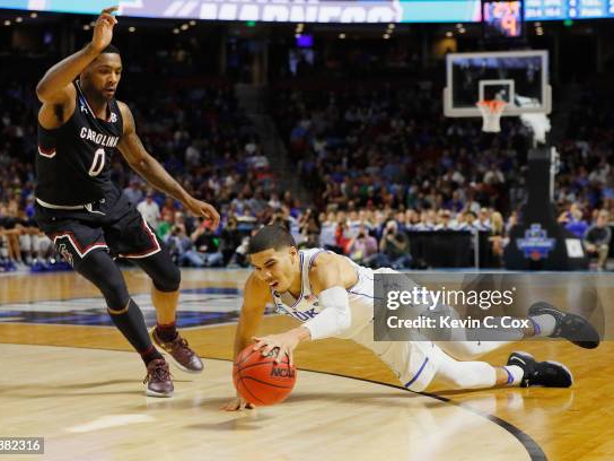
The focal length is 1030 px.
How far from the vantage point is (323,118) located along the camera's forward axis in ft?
89.9

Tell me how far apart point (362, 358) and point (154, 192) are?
15715 millimetres

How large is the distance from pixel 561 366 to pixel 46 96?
3.13m

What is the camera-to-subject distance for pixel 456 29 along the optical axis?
29185mm

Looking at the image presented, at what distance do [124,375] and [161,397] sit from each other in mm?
850

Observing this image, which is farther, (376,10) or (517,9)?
(376,10)

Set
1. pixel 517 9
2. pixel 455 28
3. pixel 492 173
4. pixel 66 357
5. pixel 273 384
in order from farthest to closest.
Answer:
1. pixel 455 28
2. pixel 492 173
3. pixel 517 9
4. pixel 66 357
5. pixel 273 384

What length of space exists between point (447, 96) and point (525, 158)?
7500 millimetres

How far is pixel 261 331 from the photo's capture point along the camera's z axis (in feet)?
28.4

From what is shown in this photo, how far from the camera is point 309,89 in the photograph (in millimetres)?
28937

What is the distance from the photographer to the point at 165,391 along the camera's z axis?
5.38 metres

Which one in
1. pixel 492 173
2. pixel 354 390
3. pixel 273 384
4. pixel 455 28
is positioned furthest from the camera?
pixel 455 28

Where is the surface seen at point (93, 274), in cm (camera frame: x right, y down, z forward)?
(-114, 23, 549)

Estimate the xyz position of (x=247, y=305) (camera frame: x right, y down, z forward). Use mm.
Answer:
(-291, 368, 5060)

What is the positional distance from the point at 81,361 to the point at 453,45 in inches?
1008

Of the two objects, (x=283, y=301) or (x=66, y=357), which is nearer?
(x=283, y=301)

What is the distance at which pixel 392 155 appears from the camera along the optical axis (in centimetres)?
2546

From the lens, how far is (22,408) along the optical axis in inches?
199

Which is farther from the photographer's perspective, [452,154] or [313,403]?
[452,154]

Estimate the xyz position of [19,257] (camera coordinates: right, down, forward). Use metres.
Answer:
(-5.16, 0.48, 18.54)

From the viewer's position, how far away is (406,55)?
3032 cm

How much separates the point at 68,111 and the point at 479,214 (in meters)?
14.6

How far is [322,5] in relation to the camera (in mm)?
24780
